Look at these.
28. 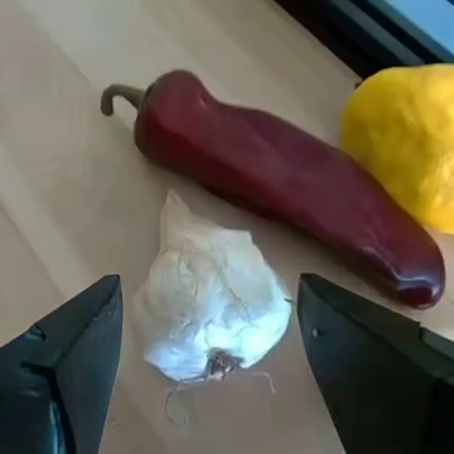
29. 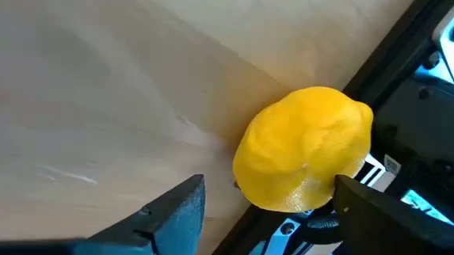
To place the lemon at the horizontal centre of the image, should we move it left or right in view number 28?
left
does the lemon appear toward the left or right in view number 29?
right
